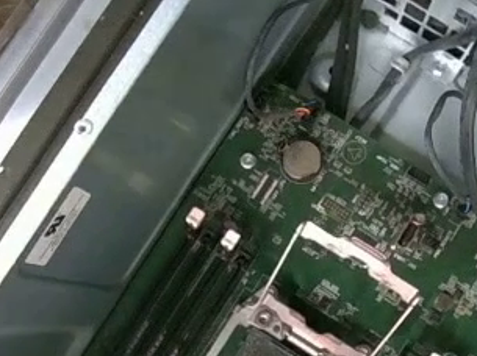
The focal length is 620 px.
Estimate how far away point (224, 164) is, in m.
0.32
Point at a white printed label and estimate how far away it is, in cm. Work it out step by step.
Location: (66, 216)
Edges: (33, 264), (83, 190)
Span in the image = √((83 − 33)² + (264 − 190)²) = 89 px
True span ≈ 3.0 cm
Depth = focal length × true span ÷ span in the image = 620 × 3.0 ÷ 89 = 20.9 cm
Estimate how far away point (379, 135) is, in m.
0.34
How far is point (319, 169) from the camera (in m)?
0.32
